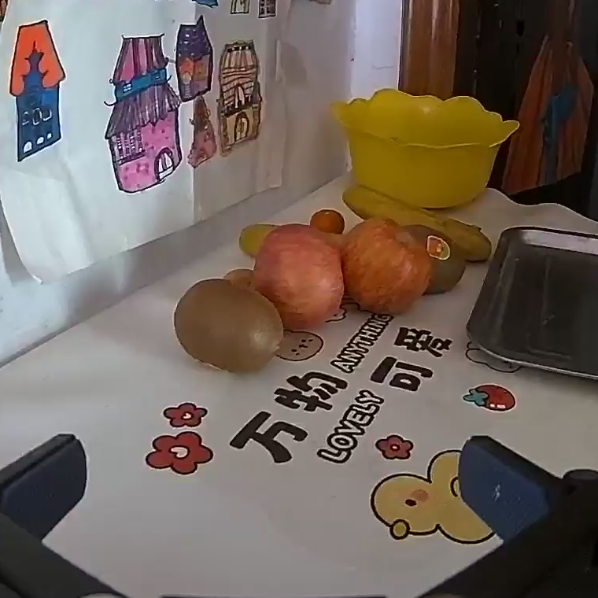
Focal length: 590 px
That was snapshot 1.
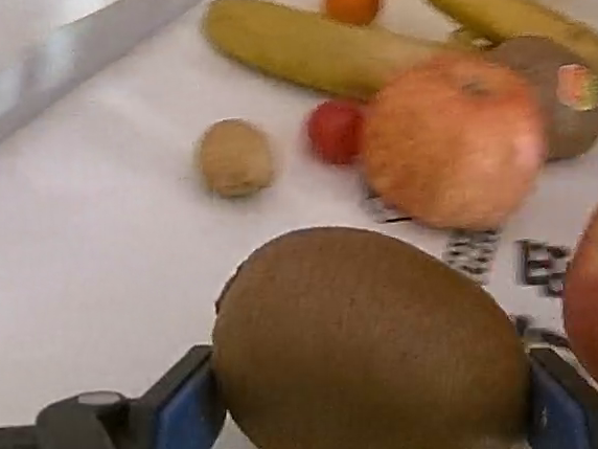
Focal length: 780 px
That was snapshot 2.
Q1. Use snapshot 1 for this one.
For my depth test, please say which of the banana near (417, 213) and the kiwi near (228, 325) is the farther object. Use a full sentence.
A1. Given the banana near (417, 213) and the kiwi near (228, 325), the farther one from the lens is the banana.

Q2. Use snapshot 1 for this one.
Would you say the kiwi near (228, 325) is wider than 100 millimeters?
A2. no

